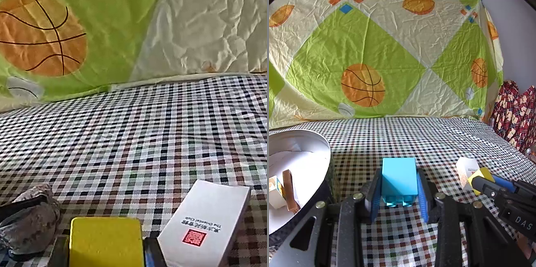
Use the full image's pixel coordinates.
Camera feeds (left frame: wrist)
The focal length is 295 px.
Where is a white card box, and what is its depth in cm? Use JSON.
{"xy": [206, 223], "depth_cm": 16.2}
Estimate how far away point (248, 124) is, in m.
0.30
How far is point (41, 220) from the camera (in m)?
0.21
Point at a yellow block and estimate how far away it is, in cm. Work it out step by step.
Position in the image: (107, 254)
Edges: (69, 260), (144, 260)
Apparent span = 144 - 69 = 75 px
Real span ~ 2.8 cm
Depth = focal length * real span / apparent span = 295 * 2.8 / 75 = 11.0 cm
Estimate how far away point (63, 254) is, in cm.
10.3
